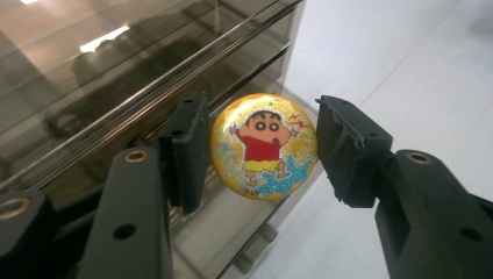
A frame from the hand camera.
grip width for the round badge: 0.039 m
depth at the round badge: 0.092 m
